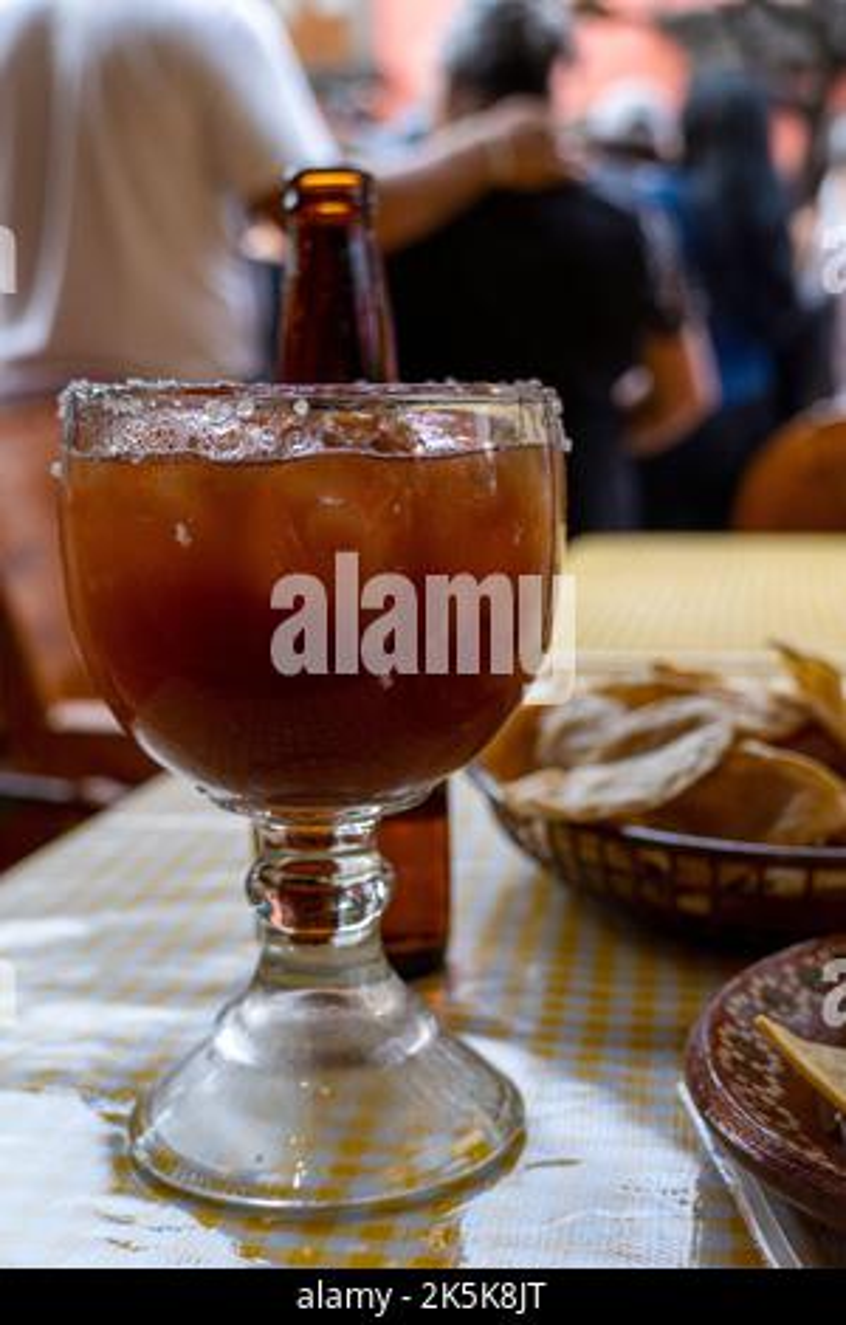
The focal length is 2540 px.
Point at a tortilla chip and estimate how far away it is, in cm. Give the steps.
Pixel: (624, 779)
Opposite edges: (509, 807), (728, 745)
Apparent span = √((728 − 509)² + (807 − 745)²) = 228 px
Actual span ≈ 6.3 cm
Depth = focal length × actual span ÷ apparent span = 2540 × 6.3 ÷ 228 = 70.2 cm
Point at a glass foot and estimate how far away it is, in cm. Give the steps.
Pixel: (328, 1100)
Opposite edges: (136, 1109), (517, 1092)
Apparent span = √((517 − 136)² + (1109 − 1092)²) = 381 px
Actual span ≈ 9.0 cm
Depth = focal length × actual span ÷ apparent span = 2540 × 9.0 ÷ 381 = 60.0 cm
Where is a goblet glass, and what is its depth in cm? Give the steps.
Pixel: (317, 728)
Opposite edges: (305, 390), (328, 1208)
Apparent span = √((328 − 305)² + (1208 − 390)²) = 818 px
Actual span ≈ 18.8 cm
Depth = focal length × actual span ÷ apparent span = 2540 × 18.8 ÷ 818 = 58.4 cm
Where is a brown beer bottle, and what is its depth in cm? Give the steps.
Pixel: (362, 353)
Opposite edges: (317, 173), (430, 968)
Apparent span = √((430 − 317)² + (968 − 173)²) = 803 px
Actual span ≈ 21.3 cm
Depth = focal length × actual span ÷ apparent span = 2540 × 21.3 ÷ 803 = 67.4 cm
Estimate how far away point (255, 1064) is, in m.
0.61
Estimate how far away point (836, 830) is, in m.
0.68
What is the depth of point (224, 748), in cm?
59.0
